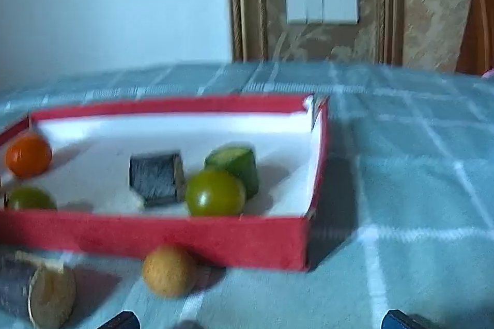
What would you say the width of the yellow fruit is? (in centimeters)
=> 2.8
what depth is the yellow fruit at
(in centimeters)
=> 17.6
